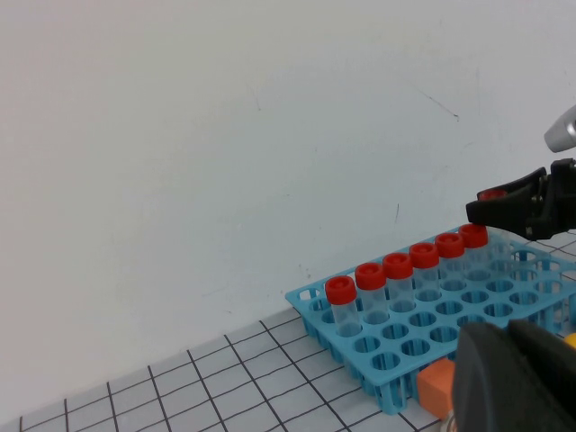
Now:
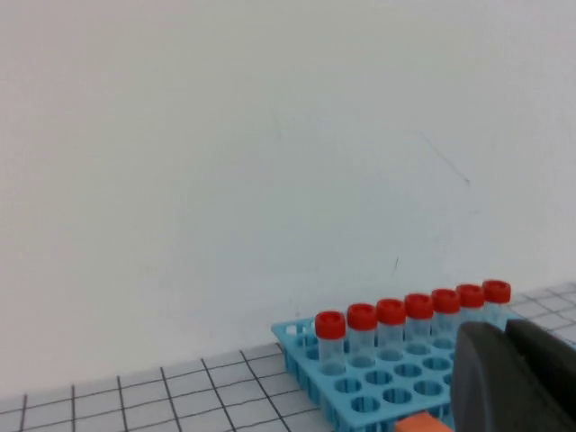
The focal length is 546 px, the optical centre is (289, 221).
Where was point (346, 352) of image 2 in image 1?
[360, 310]
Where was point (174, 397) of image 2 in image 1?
[205, 378]
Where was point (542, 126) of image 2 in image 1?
[524, 45]
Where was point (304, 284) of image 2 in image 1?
[311, 247]
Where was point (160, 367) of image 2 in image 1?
[187, 350]
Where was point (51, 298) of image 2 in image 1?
[69, 306]
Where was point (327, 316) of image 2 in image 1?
[336, 282]
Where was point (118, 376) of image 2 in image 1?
[148, 366]
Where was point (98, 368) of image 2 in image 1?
[128, 362]
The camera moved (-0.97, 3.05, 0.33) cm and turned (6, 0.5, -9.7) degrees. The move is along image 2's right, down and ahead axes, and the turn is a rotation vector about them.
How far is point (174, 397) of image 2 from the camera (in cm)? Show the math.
Match in image 1: (205, 378)
Lens distortion: small
Corrected for the turn = (205, 378) rotated by (-6, -0.5, 9.7) degrees = (166, 424)
Disparity in y = 424 - 397 = 27 px
Pixels from centre = 424 - 221 = 203 px
Depth = (focal length · move down - pixels from centre · move ahead) / disparity = (546 · 3.05 - 203 · 0.33) / 27 = (1665.3 - 66.99) / 27 = 1598.31 / 27 = 59.2 cm
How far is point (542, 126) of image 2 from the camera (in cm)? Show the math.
Match in image 1: (524, 45)
Lens distortion: small
Corrected for the turn = (524, 45) rotated by (-6, -0.5, 9.7) degrees = (534, 147)
Disparity in y = 147 - 126 = 21 px
Pixels from centre = 147 - 221 = -74 px
Depth = (focal length · move down - pixels from centre · move ahead) / disparity = (546 · 3.05 - (-74) · 0.33) / 21 = (1665.3 - (-24.42)) / 21 = 1689.72 / 21 = 80.5 cm
